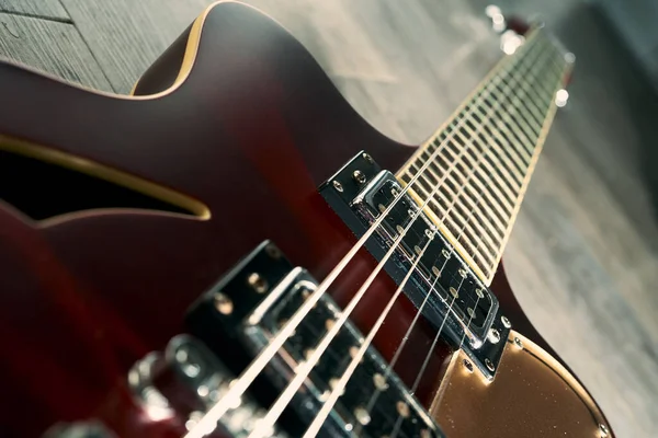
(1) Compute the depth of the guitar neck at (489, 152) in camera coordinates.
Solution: 99.3 centimetres from the camera.
